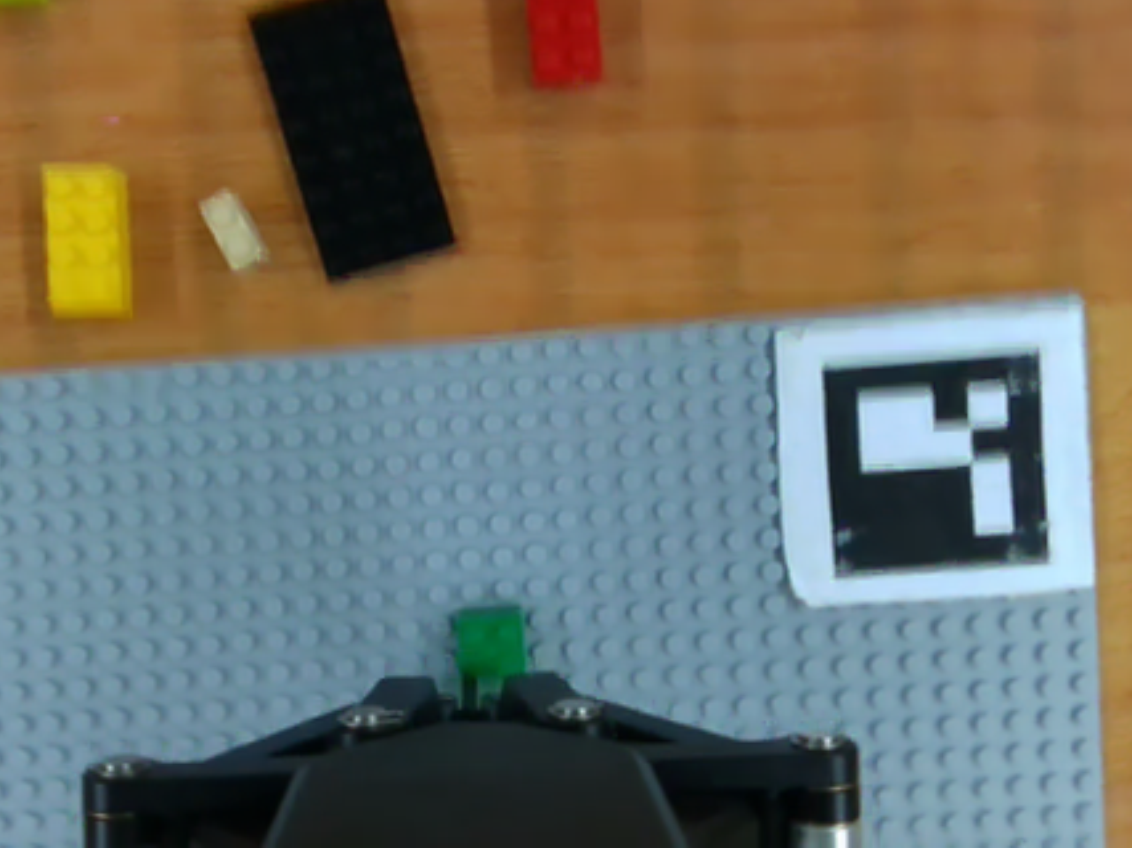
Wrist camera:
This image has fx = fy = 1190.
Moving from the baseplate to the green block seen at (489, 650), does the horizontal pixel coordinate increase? Yes
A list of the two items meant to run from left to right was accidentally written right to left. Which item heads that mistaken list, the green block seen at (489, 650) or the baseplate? The green block
